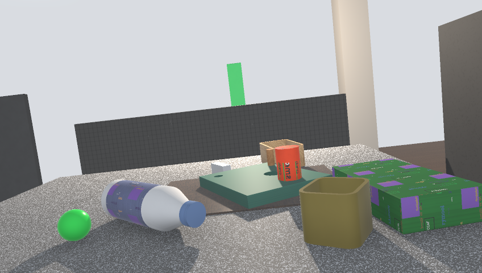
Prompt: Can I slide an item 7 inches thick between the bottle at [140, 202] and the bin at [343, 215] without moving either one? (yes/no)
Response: No

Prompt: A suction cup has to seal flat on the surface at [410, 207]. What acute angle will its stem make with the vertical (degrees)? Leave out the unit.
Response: 90

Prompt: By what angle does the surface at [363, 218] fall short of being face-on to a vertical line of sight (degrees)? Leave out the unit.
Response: 90

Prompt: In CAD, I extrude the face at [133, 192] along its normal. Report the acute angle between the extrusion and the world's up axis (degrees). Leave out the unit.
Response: 40

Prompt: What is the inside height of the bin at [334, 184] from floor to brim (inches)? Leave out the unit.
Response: 2

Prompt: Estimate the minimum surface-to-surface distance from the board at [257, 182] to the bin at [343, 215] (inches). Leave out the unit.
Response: 4

